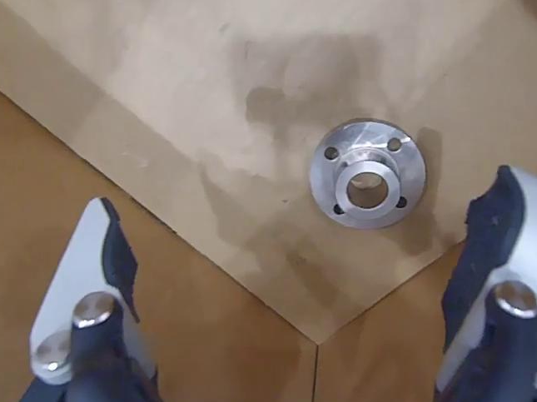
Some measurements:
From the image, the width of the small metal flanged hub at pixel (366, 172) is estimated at 5.6cm.
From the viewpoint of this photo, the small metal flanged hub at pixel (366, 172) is 18.7cm away.
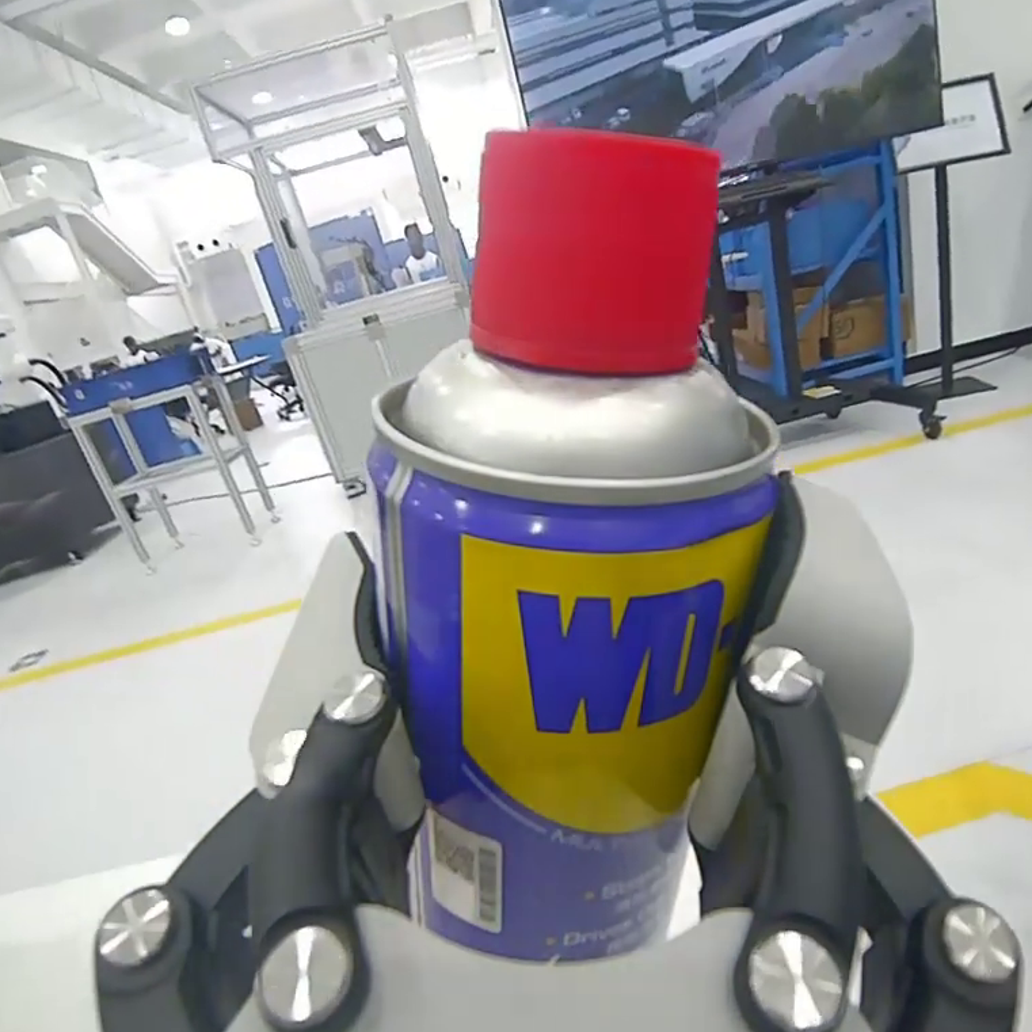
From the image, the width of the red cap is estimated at 2.9cm.
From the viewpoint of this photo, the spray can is 7.5cm away.
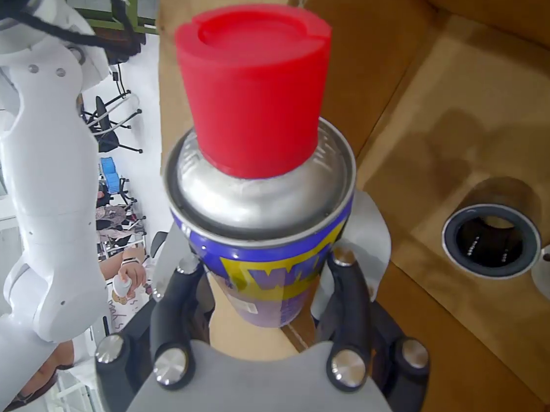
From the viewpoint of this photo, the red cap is 4.3cm away.
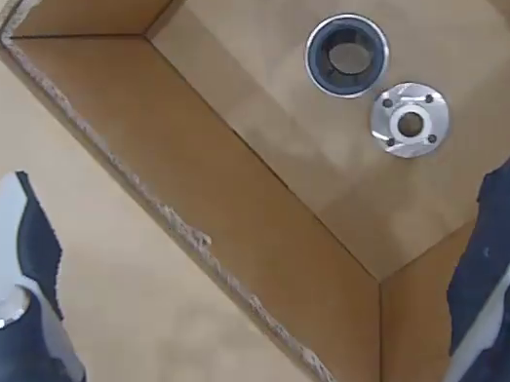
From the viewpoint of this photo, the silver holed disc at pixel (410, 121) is 34.9cm away.
